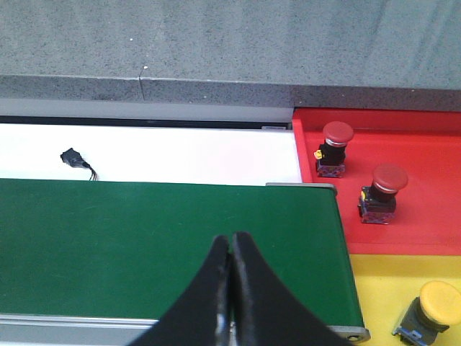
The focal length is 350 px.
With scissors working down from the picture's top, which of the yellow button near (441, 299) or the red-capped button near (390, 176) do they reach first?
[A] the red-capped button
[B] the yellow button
[A] the red-capped button
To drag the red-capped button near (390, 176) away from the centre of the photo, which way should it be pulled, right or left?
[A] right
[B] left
[A] right
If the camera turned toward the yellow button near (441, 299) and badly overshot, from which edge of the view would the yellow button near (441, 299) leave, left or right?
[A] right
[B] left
[B] left
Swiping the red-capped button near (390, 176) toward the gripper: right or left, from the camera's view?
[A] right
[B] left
[B] left
